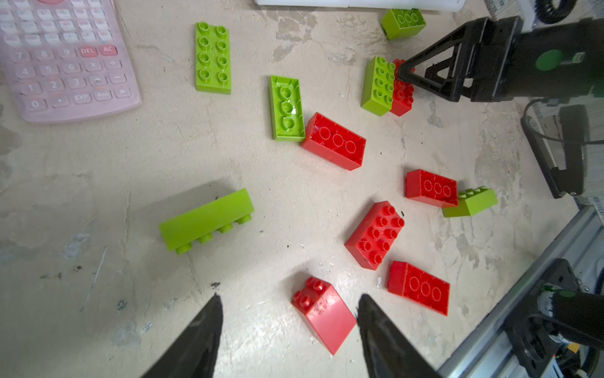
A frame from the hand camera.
**Question:** A scan reads the image's pixels row by row starting from the top. Which does it reach first, the pink calculator or the red lego at (x=317, y=301)?
(A) the red lego
(B) the pink calculator
**Answer:** (B)

**Question:** To push the pink calculator toward the red lego at (x=317, y=301), which side of the pink calculator does my hand go on, left or right, from the camera's view?
(A) right
(B) left
**Answer:** (B)

**Question:** If the red lego at (x=317, y=301) is to end up where the pink calculator is now, must it go left or right in the camera view?
(A) right
(B) left
**Answer:** (B)

**Question:** If pixel rows were numbered from the bottom of the photo upward, which of the pink calculator or the red lego at (x=317, y=301) would sit on a lower-numbered row?
(A) the red lego
(B) the pink calculator
**Answer:** (A)

